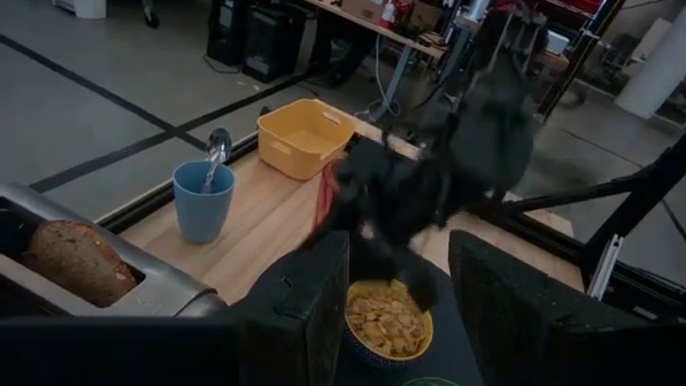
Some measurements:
Q1. From the fingertips, how would one move along the gripper's axes to arrive at the toast slice near column 70, row 255? A rough figure will do. Write numbers in words.
A1. two hundred twenty-five millimetres to the left, eighty-two millimetres down, one hundred thirty-three millimetres forward

Q2. gripper pushed 700 millimetres where it points... still short of the blue cup near column 202, row 209?
A2. no

Q3. Quick one: lateral offset from the jaws to the blue cup near column 202, row 209? A rough figure will do. Write numbers in words.
A3. two hundred thirty-two millimetres to the left

